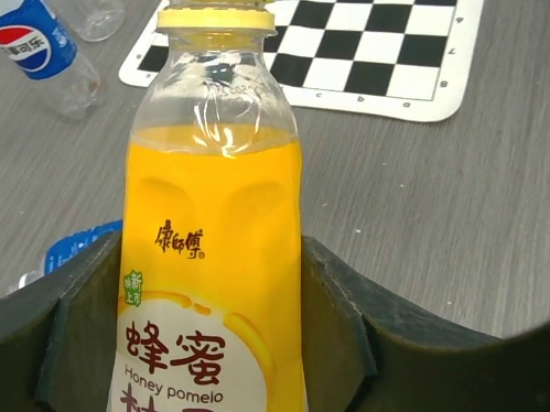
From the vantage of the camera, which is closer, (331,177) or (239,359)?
(239,359)

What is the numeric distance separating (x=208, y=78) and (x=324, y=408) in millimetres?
79

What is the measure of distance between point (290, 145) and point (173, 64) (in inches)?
1.41

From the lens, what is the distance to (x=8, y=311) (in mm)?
81

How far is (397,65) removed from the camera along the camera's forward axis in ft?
1.411

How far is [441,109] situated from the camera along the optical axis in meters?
0.400

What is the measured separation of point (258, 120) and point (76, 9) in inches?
18.98

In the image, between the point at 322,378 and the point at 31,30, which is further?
the point at 31,30

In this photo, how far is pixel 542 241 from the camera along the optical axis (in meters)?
0.341

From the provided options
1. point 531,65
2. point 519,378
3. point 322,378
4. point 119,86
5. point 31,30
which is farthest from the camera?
point 119,86

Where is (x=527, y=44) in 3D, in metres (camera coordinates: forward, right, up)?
(0.415, 0.207, 0.134)

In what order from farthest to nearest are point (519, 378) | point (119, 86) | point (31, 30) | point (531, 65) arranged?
point (119, 86), point (531, 65), point (31, 30), point (519, 378)

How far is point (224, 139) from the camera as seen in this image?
111mm

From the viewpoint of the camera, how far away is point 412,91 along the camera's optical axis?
1.358 feet

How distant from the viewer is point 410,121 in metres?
0.402

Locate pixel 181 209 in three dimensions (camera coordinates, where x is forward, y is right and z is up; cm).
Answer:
(11.2, -2.3, -0.1)

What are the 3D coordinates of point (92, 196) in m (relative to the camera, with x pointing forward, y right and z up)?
(0.431, -0.172, 0.009)

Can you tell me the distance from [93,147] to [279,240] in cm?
39.1

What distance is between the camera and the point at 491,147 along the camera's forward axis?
1.245ft

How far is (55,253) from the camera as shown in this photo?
1.125ft

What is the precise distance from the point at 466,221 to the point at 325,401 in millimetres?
281

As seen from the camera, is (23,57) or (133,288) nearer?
(133,288)

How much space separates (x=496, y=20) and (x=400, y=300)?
41.8cm
